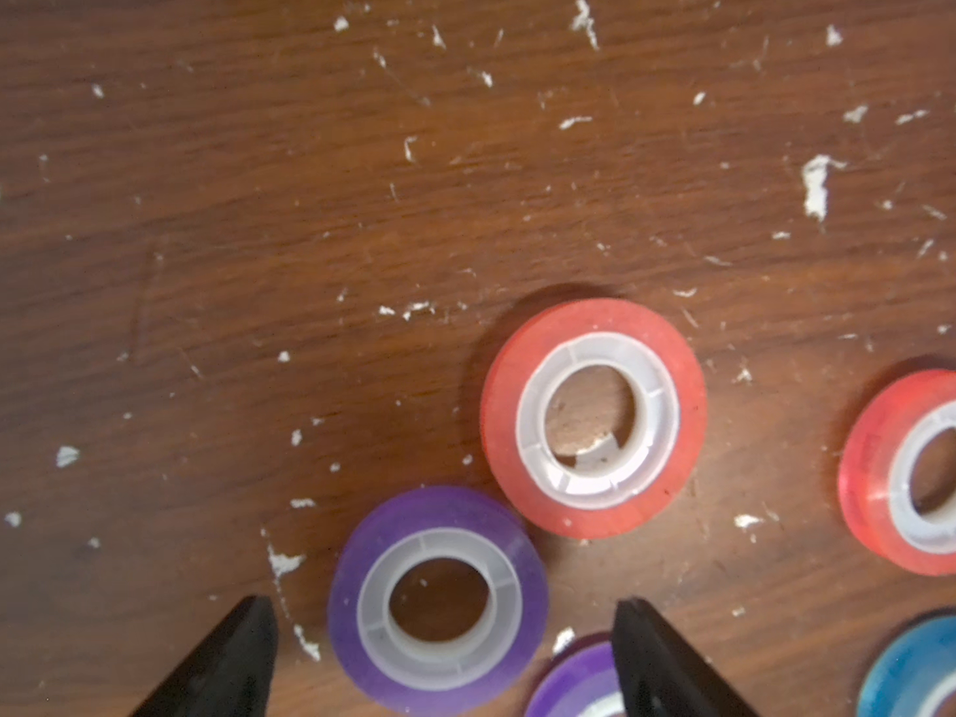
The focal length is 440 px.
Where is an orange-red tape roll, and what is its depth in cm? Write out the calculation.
Pixel: (588, 502)
Edges: (593, 299), (593, 538)
Size in pixels = 538 - 299 = 239 px
Real size ~ 5.4 cm
Distance = focal length * real size / size in pixels = 440 * 5.4 / 239 = 9.9 cm
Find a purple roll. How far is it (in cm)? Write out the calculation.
Pixel: (431, 680)
Edges: (334, 650), (537, 554)
Size in pixels = sqrt((537 - 334)**2 + (650 - 554)**2) = 225 px
Real size ~ 5.2 cm
Distance = focal length * real size / size in pixels = 440 * 5.2 / 225 = 10.2 cm
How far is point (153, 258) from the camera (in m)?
0.094
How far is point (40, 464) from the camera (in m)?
0.097
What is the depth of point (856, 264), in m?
0.115
